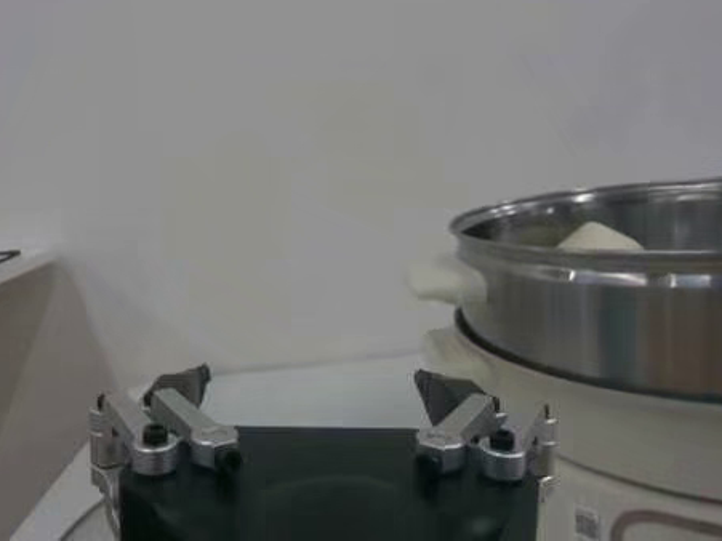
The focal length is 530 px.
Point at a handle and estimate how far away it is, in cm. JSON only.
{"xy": [445, 282], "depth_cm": 33.5}
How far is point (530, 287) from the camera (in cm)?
28.7
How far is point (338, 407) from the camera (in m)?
0.616
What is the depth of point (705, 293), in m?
0.231
